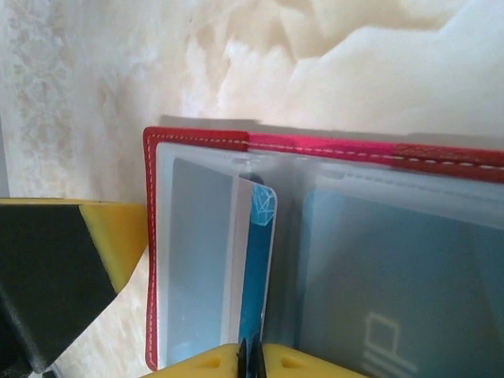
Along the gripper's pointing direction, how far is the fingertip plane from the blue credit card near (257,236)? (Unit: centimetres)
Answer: 1.5 centimetres
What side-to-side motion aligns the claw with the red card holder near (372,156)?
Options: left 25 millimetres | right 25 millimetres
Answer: right 25 millimetres
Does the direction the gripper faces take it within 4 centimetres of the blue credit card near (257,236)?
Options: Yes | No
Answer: Yes
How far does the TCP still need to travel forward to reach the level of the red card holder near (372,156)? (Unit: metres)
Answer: 0.007 metres
